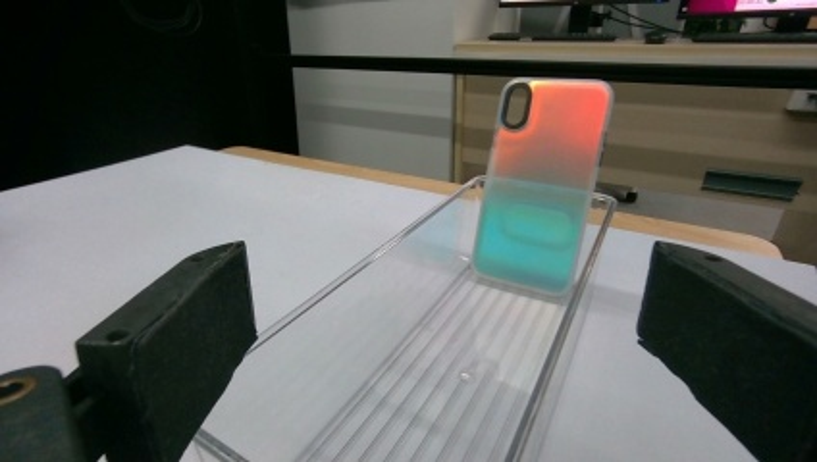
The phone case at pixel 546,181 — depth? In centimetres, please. 28.8 centimetres
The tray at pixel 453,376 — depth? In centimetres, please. 23.2 centimetres
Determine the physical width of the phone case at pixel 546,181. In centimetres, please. 7.1 centimetres
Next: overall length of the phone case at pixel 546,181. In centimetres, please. 14.7 centimetres
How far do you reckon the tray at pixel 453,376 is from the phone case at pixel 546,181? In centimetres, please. 14.6 centimetres
